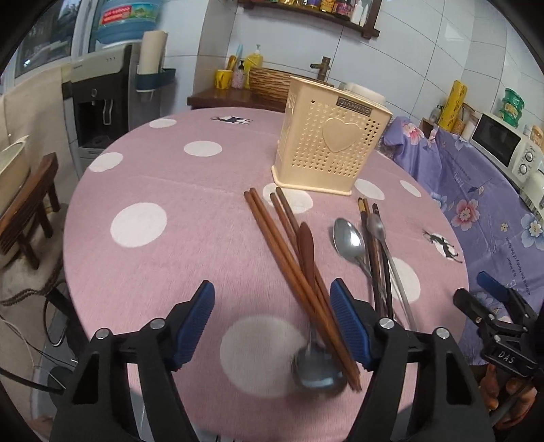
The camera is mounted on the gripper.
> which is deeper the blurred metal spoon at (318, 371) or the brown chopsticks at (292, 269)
the brown chopsticks
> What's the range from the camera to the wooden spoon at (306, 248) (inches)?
Looks like 8.1 in.
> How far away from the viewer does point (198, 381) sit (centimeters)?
11.1 cm or so.
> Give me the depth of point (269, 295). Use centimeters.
About 17.6 cm.
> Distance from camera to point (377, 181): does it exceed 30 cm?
yes
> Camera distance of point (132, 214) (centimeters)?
The camera is 20.3 cm from point (132, 214).
